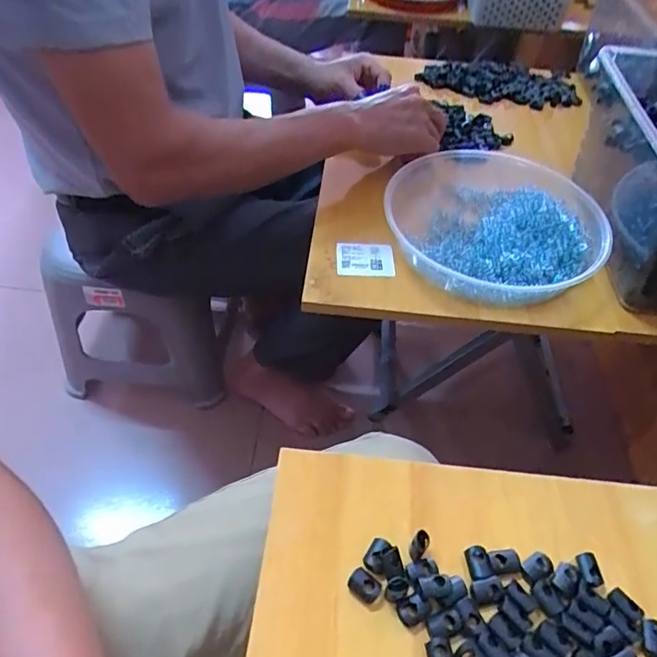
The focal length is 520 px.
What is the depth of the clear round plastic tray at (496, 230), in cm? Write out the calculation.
Endpoints: (385, 189), (606, 262)
Real size ≈ 25.7 cm
Size in pixels = √((606 - 385)² + (262 - 189)²) = 233 px
Depth = focal length × real size / size in pixels = 520 × 25.7 / 233 = 57.4 cm
